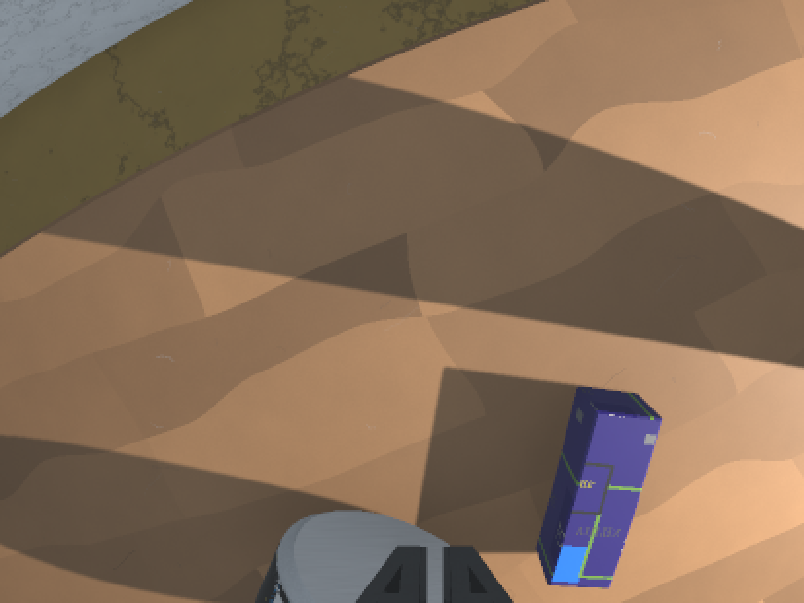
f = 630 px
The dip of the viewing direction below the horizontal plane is 79 deg.
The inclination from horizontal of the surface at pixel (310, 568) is 90 deg.
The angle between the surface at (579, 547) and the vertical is 90 deg.
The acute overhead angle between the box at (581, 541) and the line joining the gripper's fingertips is 81 deg.
